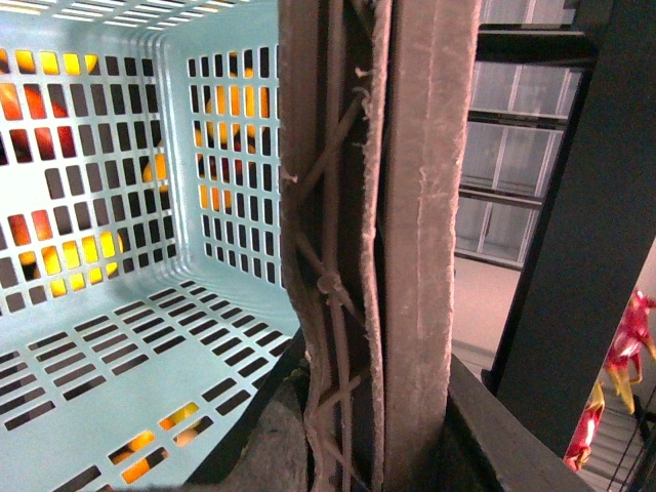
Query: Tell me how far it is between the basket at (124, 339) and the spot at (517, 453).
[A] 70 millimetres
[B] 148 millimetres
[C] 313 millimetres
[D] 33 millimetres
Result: [C] 313 millimetres
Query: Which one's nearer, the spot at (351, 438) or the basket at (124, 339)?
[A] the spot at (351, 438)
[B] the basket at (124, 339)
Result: [A] the spot at (351, 438)
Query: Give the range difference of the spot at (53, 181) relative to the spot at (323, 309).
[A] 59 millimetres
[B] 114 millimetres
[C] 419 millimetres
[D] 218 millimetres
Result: [D] 218 millimetres
